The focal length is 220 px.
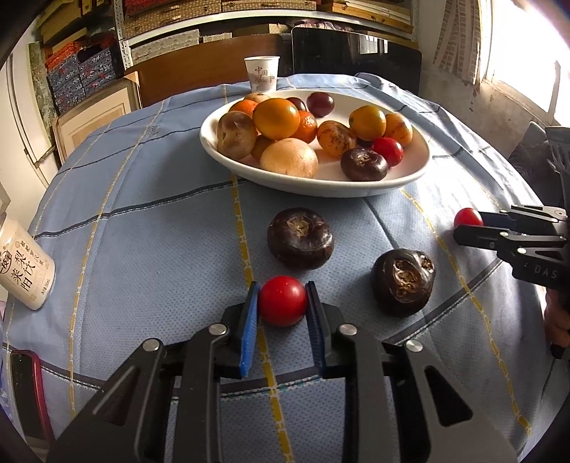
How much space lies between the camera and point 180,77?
0.86 m

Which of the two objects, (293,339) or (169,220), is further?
(169,220)

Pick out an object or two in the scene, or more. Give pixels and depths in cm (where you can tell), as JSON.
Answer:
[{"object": "white drink can", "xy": [25, 274]}, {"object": "white bowl", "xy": [321, 187], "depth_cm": 14.0}, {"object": "small red tomato", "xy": [282, 303], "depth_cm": 10.3}, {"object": "paper cup", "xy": [261, 73], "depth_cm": 34.9}, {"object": "red-cased phone", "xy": [27, 392]}]

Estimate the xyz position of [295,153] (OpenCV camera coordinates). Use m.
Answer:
(0.010, -0.062, 0.158)

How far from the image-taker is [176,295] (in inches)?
5.10

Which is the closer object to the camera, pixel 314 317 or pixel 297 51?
pixel 314 317

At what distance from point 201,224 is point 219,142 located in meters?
0.07

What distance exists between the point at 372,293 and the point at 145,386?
13.0 centimetres

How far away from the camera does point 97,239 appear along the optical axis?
0.521 ft

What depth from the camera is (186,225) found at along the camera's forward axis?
16.7 cm

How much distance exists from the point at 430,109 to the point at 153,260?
601mm

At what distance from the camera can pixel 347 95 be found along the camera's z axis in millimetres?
283

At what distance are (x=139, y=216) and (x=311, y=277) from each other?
0.538ft

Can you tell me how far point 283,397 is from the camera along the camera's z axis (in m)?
0.09

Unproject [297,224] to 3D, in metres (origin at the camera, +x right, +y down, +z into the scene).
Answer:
(0.010, -0.006, 0.137)

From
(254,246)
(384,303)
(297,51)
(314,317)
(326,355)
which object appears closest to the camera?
(326,355)

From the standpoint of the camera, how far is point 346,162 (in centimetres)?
17.4

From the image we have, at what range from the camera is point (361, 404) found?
0.137ft
